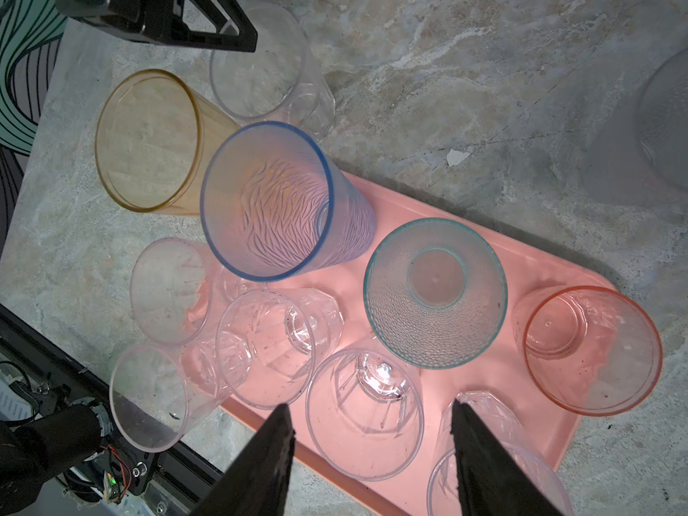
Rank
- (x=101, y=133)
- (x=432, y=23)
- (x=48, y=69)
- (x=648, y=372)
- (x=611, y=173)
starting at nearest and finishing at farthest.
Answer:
(x=648, y=372), (x=101, y=133), (x=611, y=173), (x=432, y=23), (x=48, y=69)

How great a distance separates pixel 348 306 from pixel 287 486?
20.8cm

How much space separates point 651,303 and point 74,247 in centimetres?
65.4

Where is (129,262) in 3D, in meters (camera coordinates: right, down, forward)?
(-0.272, 0.006, 0.393)

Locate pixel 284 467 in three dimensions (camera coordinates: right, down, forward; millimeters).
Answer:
(-17, 59, 90)

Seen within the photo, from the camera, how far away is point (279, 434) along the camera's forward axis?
8.4 cm

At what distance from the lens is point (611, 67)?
22.6 cm

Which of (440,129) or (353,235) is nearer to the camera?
(353,235)

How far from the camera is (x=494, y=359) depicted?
0.833 feet

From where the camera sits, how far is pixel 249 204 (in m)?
0.18

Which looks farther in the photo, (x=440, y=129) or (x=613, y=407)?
(x=440, y=129)

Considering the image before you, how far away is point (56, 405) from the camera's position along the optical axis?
412 mm

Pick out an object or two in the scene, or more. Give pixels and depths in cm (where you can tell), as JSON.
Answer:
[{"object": "salmon-pink tray", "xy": [528, 268], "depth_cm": 24.2}, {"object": "teal glass", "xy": [436, 293]}, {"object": "amber glass", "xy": [147, 142]}, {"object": "short reddish glass", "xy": [591, 348]}, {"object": "blue-violet glass", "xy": [271, 201]}]

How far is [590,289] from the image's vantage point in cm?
16.7

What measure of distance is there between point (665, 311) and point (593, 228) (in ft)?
0.27

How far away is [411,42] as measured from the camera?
0.911 feet

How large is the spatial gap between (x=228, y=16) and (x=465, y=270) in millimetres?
258

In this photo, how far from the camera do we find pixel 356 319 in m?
0.30
